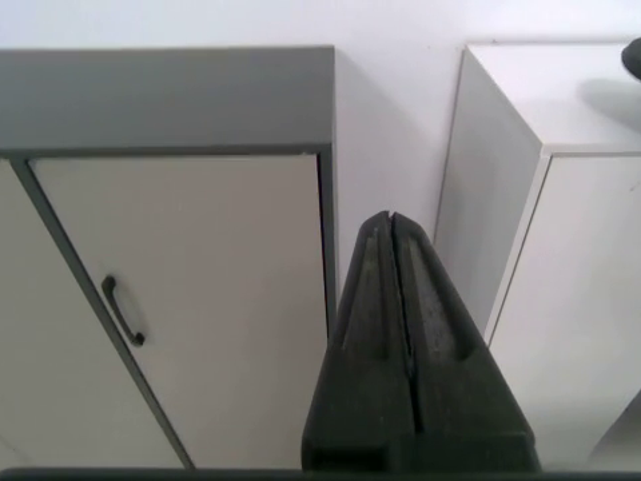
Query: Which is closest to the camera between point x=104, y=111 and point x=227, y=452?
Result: Point x=104, y=111
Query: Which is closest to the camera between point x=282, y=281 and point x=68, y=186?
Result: Point x=68, y=186
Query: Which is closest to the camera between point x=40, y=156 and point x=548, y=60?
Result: Point x=40, y=156
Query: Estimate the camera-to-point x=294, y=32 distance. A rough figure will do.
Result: Roughly 57 cm
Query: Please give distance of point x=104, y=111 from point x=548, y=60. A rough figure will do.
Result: Roughly 49 cm
